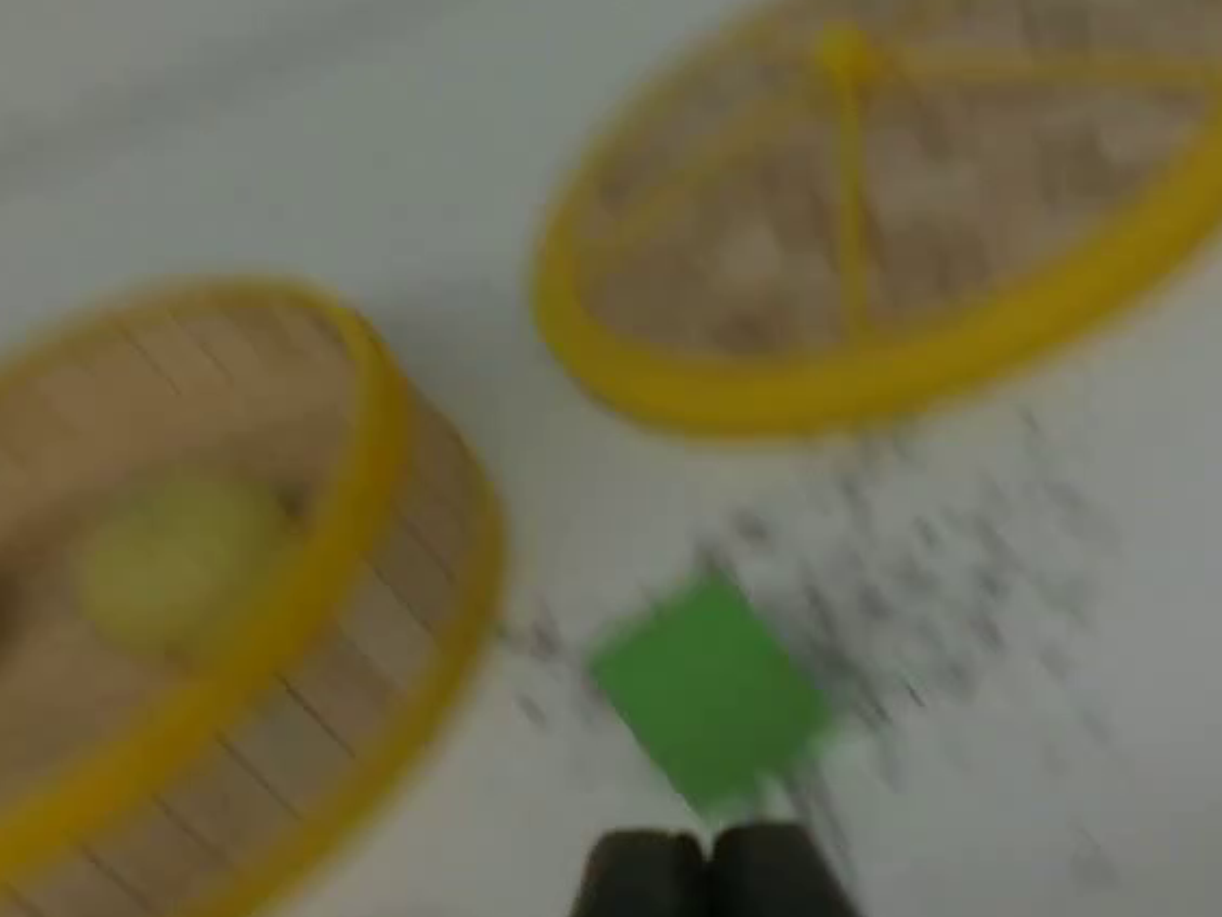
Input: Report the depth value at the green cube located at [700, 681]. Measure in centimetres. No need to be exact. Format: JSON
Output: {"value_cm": 39}
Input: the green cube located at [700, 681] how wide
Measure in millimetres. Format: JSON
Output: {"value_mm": 34}
